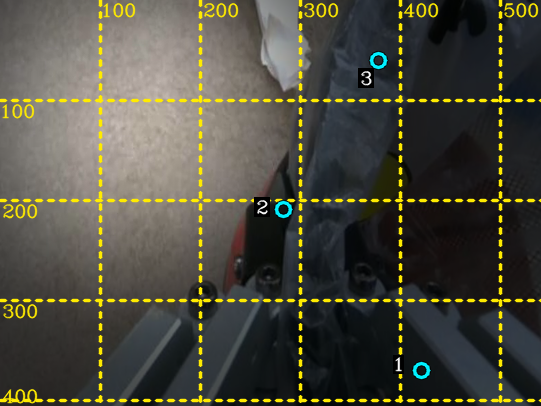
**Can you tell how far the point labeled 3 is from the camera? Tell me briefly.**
Maybe 9.9 centimetres.

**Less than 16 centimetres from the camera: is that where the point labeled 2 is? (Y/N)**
Y

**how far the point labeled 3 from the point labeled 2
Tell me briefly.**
approx 4.8 centimetres

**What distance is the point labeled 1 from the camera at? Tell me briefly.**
About 7.3 centimetres from the camera.

